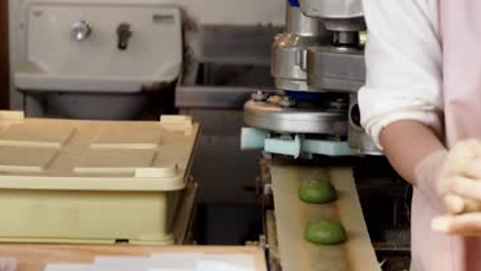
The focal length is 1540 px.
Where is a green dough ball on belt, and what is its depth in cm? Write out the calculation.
Pixel: (325, 232)
Edge pixels: (306, 232), (346, 233)
Size in the image = sqrt((346 - 306)^2 + (233 - 232)^2) = 40 px
Real size: about 5.7 cm
Distance = focal length * real size / size in the image = 1540 * 5.7 / 40 = 219.4 cm
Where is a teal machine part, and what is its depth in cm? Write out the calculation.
Pixel: (291, 143)
Edge pixels: (242, 138), (350, 150)
Size in the image = sqrt((350 - 242)^2 + (150 - 138)^2) = 109 px
Real size: about 17.2 cm
Distance = focal length * real size / size in the image = 1540 * 17.2 / 109 = 243.0 cm
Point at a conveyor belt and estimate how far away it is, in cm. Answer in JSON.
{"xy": [326, 263], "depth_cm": 211.8}
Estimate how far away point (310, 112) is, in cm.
241.5
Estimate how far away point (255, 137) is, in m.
2.501
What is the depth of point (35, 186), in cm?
225.5
